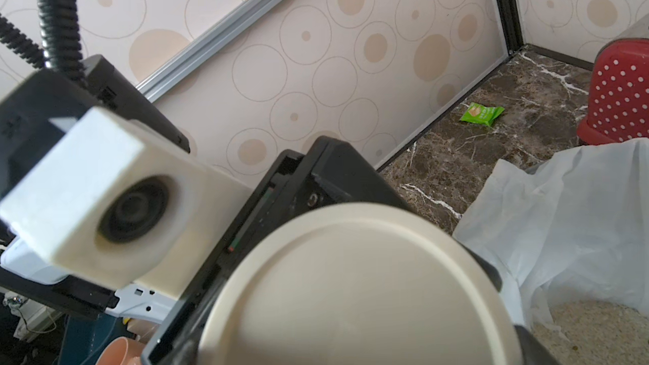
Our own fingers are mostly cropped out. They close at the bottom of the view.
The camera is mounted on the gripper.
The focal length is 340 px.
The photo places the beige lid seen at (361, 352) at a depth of 87 millimeters.
